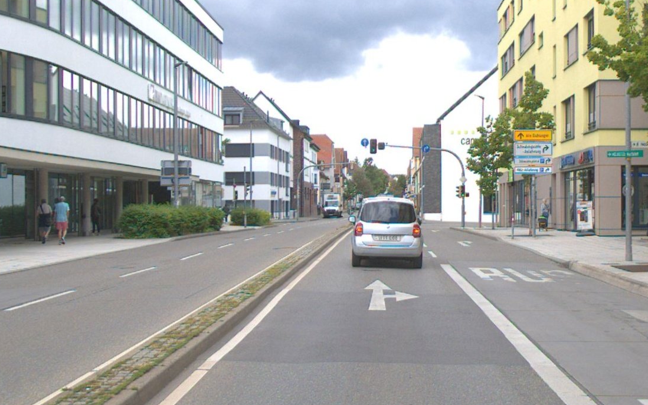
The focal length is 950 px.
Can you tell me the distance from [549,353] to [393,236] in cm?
1158

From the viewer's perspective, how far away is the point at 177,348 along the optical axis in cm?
901

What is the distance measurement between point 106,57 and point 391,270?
100ft

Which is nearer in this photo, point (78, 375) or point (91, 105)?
point (78, 375)

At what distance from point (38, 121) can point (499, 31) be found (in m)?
42.8

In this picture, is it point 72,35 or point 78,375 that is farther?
point 72,35

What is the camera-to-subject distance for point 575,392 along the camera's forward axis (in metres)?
7.55

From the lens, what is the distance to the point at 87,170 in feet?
135

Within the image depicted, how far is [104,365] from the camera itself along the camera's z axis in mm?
9042

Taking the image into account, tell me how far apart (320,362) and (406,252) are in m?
12.2

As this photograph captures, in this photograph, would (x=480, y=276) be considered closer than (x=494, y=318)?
No

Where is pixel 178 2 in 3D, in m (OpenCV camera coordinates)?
(-9.49, -12.55, 63.82)

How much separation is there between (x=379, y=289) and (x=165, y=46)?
45652mm

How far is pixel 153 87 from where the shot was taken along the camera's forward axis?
183 feet

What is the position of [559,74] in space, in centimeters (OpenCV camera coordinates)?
(1181, -614, 4700)

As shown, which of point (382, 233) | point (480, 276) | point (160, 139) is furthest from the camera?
point (160, 139)

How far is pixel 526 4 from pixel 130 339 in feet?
168

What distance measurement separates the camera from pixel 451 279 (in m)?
18.7

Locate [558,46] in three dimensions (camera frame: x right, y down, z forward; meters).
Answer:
(11.77, -7.52, 47.19)

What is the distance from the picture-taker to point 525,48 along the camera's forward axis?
59272 millimetres

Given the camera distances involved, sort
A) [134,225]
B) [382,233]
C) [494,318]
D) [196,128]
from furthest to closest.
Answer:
[196,128], [134,225], [382,233], [494,318]

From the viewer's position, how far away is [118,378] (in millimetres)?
7651

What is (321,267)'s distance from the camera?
21.6m
